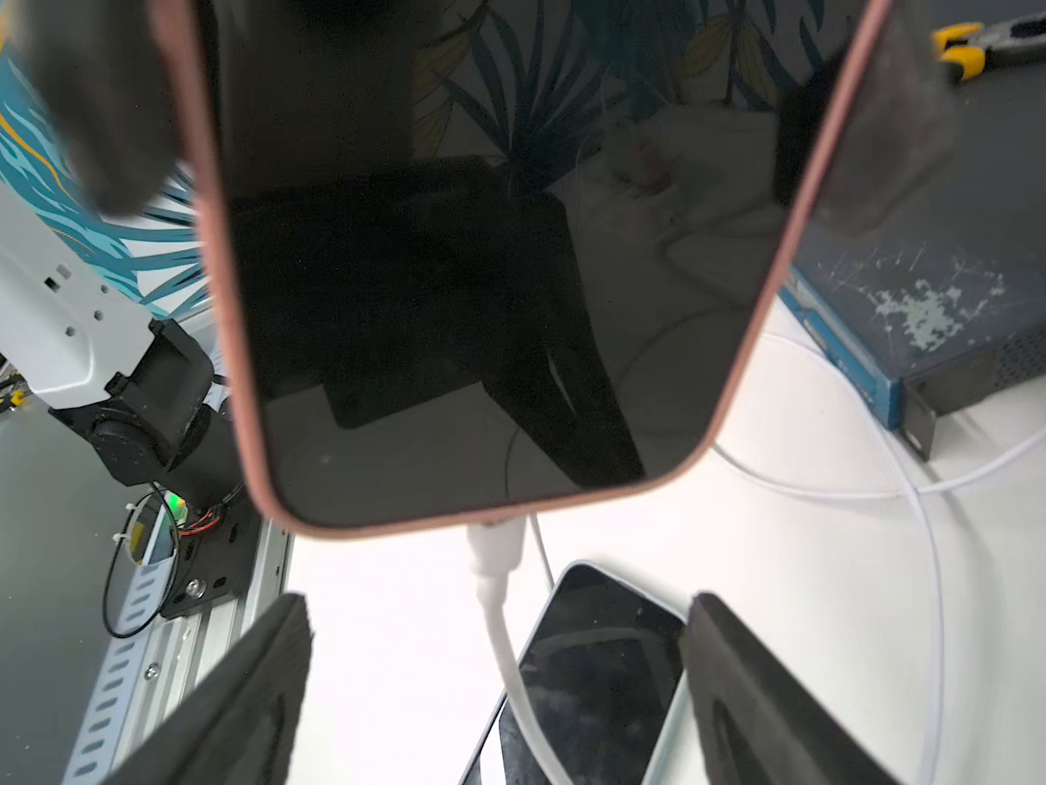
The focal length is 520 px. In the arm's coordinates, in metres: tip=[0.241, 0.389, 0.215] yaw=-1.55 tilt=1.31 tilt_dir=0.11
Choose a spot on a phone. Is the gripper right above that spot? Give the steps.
Phone: at (602, 660)
Going straight down, the gripper lands at: (497, 619)
Offset right in the image ≈ -0.013 m (measured parallel to the ground, though from here the point appears right of the landing spot)
Offset up in the image ≈ 0.046 m (measured parallel to the ground, though from here the point appears below the landing spot)
Image right, in the arm's axes = (cos(yaw), sin(yaw)) = (cos(-1.55), sin(-1.55)) = (0.021, -1.000)
Image up, in the arm's axes = (-sin(yaw), cos(yaw)) = (1.000, 0.021)
Move = offset right × image right + offset up × image up = -0.013 × (0.021, -1.000) + 0.046 × (1.000, 0.021) = (0.046, 0.014) m
Goal = tip + move = (0.241, 0.389) + (0.046, 0.014) = (0.287, 0.403) m
Distance to move = √(0.046² + 0.014²) = 0.048 m
Lined up (within 0.02 m)? 0.048 ≥ 0.02, so no
